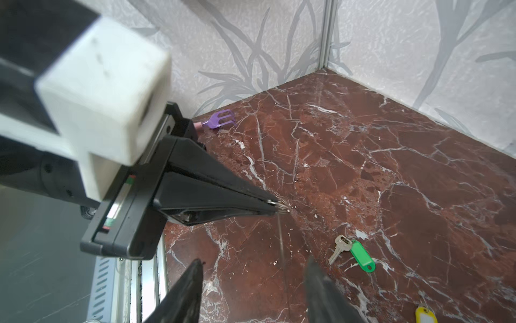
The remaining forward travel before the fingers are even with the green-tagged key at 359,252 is 142 mm.
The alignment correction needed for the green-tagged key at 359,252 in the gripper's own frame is 181 mm right and 171 mm down.
